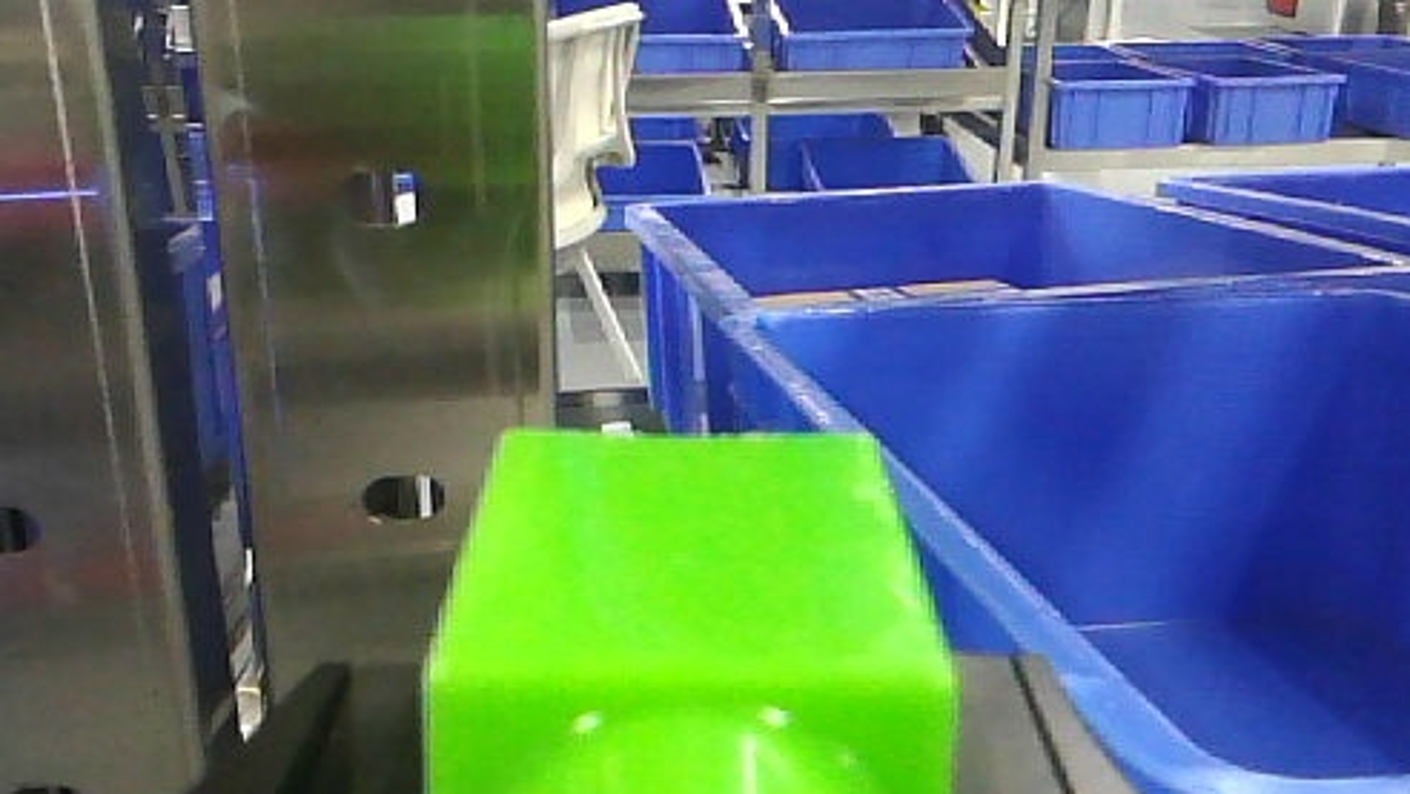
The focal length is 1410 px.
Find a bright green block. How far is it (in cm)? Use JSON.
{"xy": [692, 677], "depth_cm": 8.4}
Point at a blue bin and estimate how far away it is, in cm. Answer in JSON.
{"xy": [1291, 525], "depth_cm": 66.4}
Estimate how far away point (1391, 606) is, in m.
0.642
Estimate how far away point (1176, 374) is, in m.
0.641
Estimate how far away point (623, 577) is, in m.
0.093
